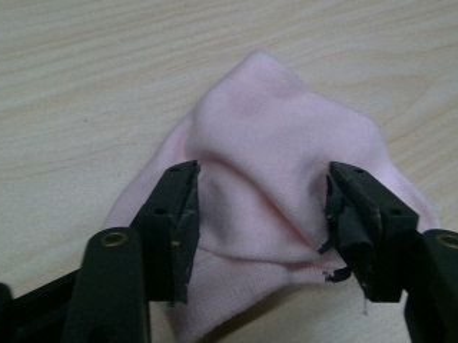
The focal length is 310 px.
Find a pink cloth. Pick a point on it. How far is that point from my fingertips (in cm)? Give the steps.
Where the fingertips would meet: pixel (264, 192), depth ≈ 11.4 cm
Pink cloth: pixel (264, 132), depth ≈ 10.1 cm
Ahead = object depth − fingertip depth = 10.1 − 11.4 = -1.3 cm
Right of the fingertips ≈ -0.1 cm
Down from the fingertips ≈ -2.0 cm
Straight-line distance = √(ahead² + right² + down²) = √((-1.3)² + (-0.1)² + (-2.0)²) = 2.4 cm
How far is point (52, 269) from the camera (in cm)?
10.4
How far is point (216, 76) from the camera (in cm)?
13.2
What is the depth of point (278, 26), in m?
0.144
